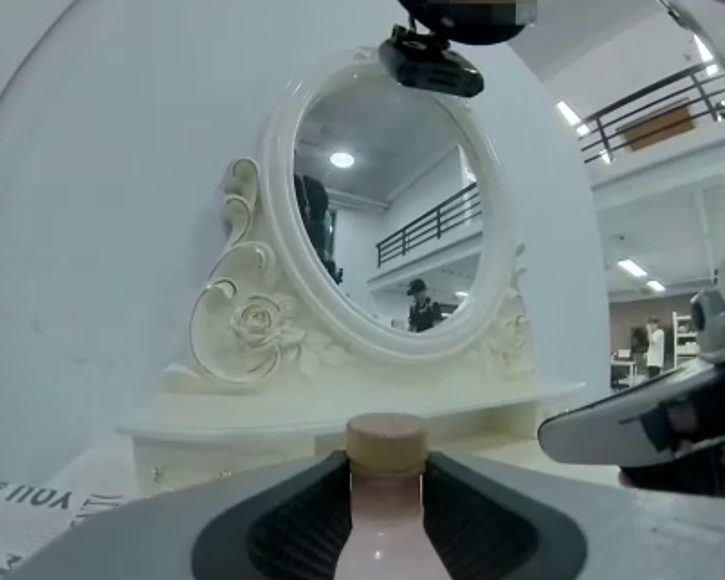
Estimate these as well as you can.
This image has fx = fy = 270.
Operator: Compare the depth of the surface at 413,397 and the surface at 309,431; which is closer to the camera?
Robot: surface at 309,431
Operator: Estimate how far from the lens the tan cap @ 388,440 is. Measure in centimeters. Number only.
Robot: 9.1
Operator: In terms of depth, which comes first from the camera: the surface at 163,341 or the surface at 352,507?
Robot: surface at 352,507
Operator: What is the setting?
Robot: A large indoor space with a railed upper level
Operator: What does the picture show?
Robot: A gripper holds a pale pink bottle with a tan cap in front of a cream dressing table with an ornate oval mirror, in a large indoor space.
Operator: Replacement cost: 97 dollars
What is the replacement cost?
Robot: 97 dollars
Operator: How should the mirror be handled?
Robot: Avoid knocking or pressing on the glass, and hold it by its frame if it must be moved.
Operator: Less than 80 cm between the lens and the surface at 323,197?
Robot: Yes.
